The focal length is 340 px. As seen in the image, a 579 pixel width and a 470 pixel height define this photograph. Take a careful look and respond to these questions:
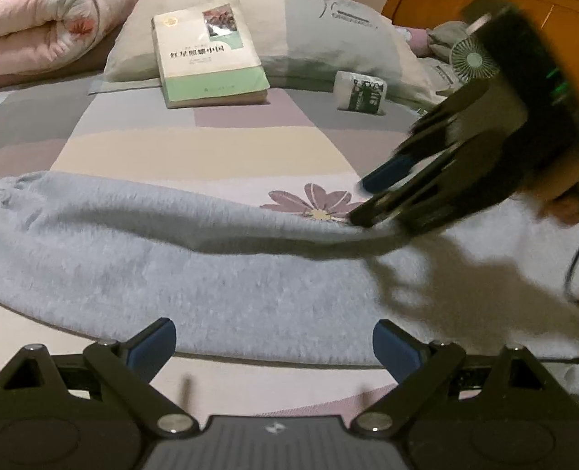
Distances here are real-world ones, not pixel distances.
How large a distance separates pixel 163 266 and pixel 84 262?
6.3 cm

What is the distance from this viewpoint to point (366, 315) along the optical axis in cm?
23.0

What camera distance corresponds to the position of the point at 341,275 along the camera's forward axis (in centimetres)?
25.9

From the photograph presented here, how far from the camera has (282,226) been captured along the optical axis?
0.256 metres

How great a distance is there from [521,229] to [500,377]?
388 mm

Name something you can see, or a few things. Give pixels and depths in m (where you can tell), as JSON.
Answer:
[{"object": "white packet", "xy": [360, 91], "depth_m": 0.530}, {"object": "small fan", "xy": [471, 58], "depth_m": 0.517}, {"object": "wooden headboard", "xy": [574, 13]}, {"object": "pillow", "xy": [324, 27], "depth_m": 0.584}, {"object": "rolled pink quilt", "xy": [14, 27]}]

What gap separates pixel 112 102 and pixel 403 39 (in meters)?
0.641

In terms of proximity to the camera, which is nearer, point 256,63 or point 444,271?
point 444,271

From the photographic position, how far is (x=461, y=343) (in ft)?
0.715

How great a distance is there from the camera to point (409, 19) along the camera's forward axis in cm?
122.1

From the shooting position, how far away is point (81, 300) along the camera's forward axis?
19.5cm

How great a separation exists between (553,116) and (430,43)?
3.315 feet

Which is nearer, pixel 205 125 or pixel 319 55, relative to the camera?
pixel 205 125

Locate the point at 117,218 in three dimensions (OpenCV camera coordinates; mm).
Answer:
(-135, -14, 243)

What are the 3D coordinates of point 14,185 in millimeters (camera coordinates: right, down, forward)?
(-275, -52, 256)

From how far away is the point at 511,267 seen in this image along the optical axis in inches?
11.74

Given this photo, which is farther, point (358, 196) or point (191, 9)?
point (191, 9)

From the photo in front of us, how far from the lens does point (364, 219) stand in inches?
8.77
